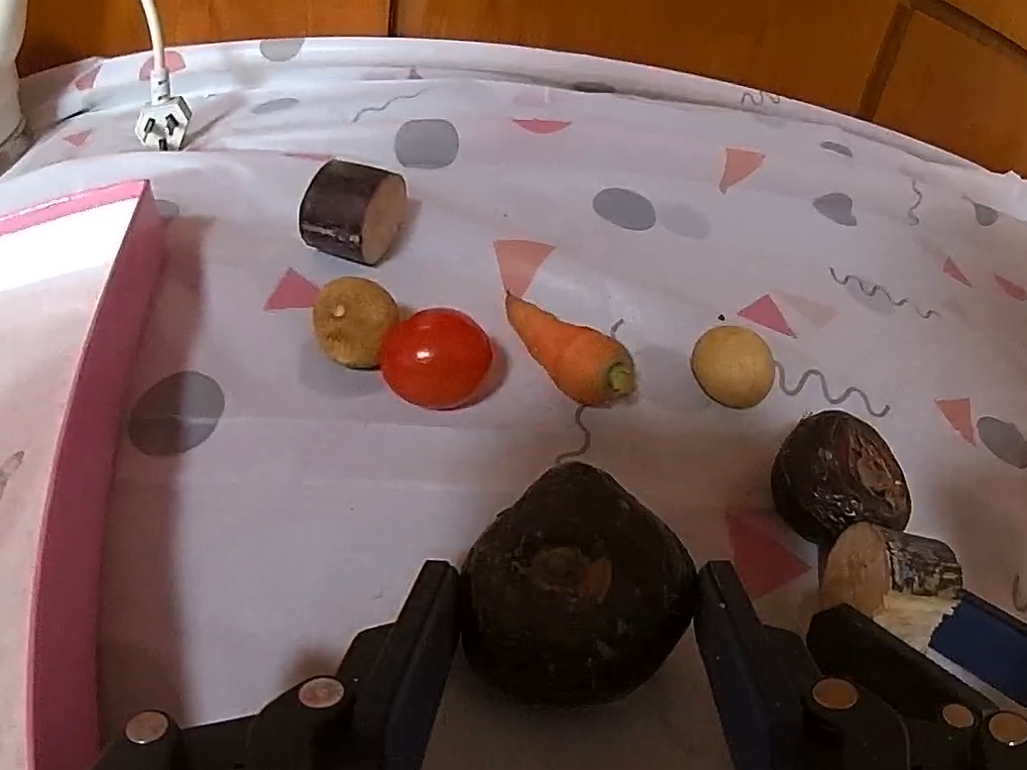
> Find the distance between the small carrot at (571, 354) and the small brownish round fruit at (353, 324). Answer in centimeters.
approximately 6.3 cm
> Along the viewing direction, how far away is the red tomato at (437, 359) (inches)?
approximately 6.2 in
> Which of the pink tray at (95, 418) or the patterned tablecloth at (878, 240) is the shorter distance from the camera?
the pink tray
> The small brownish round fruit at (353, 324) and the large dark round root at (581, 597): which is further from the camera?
the small brownish round fruit
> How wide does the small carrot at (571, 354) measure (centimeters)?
approximately 1.9 cm
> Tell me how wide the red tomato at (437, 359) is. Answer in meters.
approximately 0.031 m
